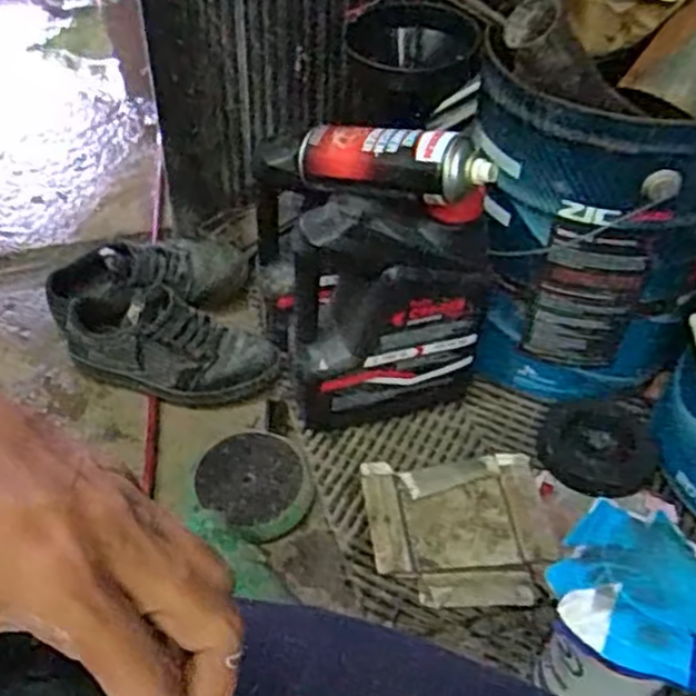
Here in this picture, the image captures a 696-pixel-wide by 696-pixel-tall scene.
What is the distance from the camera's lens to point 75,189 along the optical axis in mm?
1308

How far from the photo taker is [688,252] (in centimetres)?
82.7

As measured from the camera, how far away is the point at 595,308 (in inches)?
34.18

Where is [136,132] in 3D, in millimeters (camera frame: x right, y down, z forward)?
(-387, -391, 1410)

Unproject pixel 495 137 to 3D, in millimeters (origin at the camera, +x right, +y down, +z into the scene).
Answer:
(137, -202, 796)

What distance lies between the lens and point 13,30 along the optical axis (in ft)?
6.031

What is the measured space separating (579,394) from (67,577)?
806mm

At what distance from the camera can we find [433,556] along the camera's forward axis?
0.830 meters

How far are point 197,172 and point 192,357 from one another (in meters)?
0.317

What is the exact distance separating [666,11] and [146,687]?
29.73 inches

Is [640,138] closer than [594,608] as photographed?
No

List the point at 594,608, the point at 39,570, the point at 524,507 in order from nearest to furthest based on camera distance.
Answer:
the point at 39,570 < the point at 594,608 < the point at 524,507

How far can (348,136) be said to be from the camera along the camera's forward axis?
2.552 feet

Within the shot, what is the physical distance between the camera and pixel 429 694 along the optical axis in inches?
15.95

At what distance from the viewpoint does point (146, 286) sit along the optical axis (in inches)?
38.97

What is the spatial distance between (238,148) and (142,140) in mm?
383

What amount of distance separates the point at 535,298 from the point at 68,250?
718 millimetres

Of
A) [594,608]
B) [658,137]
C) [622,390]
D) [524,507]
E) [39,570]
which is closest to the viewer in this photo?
[39,570]

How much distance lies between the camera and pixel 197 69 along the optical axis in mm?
1012

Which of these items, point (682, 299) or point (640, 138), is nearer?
point (640, 138)

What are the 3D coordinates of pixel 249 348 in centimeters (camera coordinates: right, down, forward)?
(-12.5, 0.1, 98.1)

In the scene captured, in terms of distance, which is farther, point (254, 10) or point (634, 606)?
point (254, 10)

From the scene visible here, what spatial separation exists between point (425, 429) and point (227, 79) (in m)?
0.510
